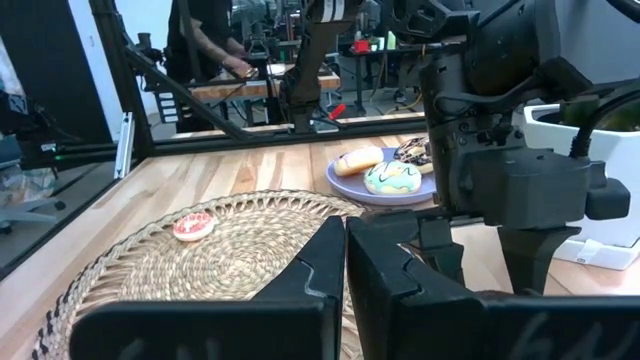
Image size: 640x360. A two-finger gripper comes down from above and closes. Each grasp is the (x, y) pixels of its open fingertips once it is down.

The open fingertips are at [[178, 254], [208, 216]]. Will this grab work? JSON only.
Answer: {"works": true}

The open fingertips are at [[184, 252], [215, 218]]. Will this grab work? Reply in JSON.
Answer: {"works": true}

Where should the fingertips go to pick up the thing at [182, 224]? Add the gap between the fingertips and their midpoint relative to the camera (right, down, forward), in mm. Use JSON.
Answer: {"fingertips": [[166, 242], [224, 225]], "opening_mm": 72, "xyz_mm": [-157, 67, 416]}

